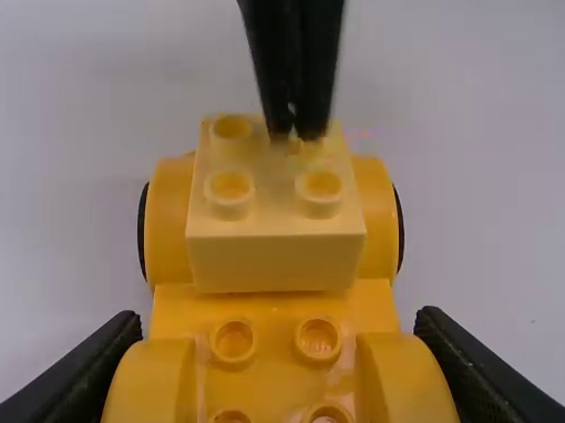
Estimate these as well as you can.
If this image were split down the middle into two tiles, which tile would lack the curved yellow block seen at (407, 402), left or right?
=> Left.
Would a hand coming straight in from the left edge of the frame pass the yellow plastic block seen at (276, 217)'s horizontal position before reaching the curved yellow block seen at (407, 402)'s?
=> Yes.
